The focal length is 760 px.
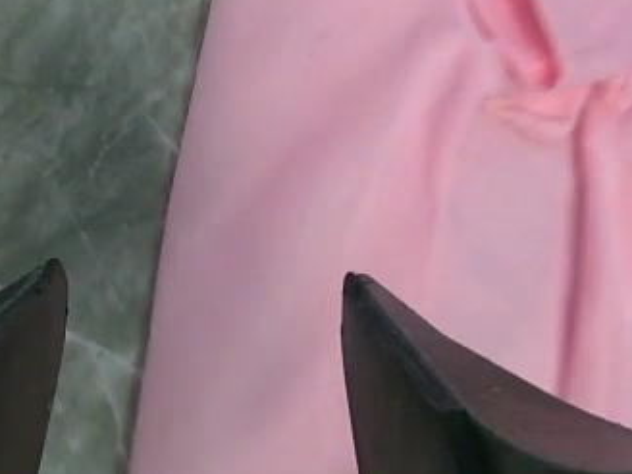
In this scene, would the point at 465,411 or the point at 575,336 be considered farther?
the point at 575,336

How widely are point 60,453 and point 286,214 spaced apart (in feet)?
0.32

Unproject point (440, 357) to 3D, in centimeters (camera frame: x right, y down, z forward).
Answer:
(1.6, 1.6, 10.3)

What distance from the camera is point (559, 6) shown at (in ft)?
1.01

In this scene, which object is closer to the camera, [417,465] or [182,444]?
[417,465]

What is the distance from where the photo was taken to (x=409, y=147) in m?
0.27

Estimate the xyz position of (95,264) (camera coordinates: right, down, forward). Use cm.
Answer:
(-6.5, 0.8, 21.6)

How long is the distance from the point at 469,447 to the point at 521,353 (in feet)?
0.74

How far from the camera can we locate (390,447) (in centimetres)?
10.9

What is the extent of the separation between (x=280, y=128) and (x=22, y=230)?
8.7cm

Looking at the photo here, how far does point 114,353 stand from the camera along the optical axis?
8.63 inches

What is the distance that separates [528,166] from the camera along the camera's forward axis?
0.973 feet

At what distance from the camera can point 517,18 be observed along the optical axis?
0.971ft

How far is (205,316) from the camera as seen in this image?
0.750ft

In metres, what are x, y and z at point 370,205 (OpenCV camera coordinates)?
(0.018, -0.011, 0.260)

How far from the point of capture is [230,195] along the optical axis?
23.4 centimetres

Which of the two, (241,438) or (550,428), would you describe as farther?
(241,438)

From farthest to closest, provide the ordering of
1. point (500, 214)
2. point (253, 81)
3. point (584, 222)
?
point (584, 222), point (500, 214), point (253, 81)

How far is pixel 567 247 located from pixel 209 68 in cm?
16.1

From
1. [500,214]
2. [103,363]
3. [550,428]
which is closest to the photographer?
[550,428]

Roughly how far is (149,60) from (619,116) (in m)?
0.20

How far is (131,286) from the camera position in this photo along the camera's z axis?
0.728 ft

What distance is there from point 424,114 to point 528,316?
0.287 ft
